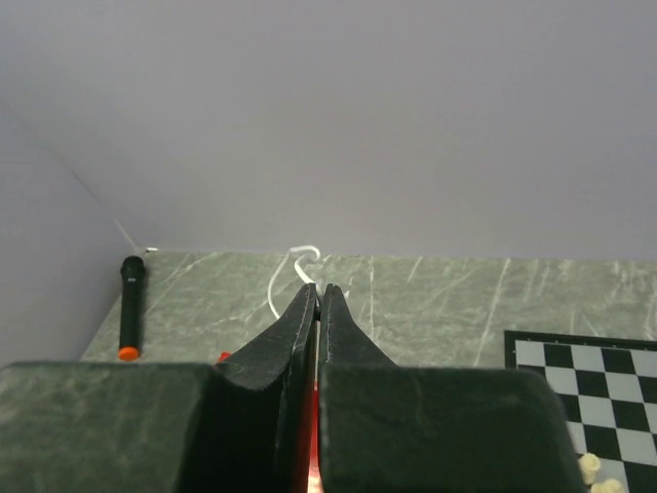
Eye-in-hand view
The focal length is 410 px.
Check whether the distance from the camera to the point at (308, 64) exceeds 90 cm.
No.
What is the direct line distance between the point at (22, 346) and the point at (105, 141)? No need to be exact.
40 cm.
distance from the point at (378, 270) to the point at (38, 75)? No need to be exact.
64 cm.
How far away from the viewer does the point at (22, 346) sit? No need to be exact.
72 cm.
Is the camera more than 100 cm away from the point at (378, 270)?
No.
More than 100 cm between the camera and the point at (38, 75)?
No.
Tell me the distance from the viewpoint to the point at (58, 131). No need to be exact.
73 cm.
What's the camera depth reading for the point at (105, 141)? No need to be exact.
72 cm.
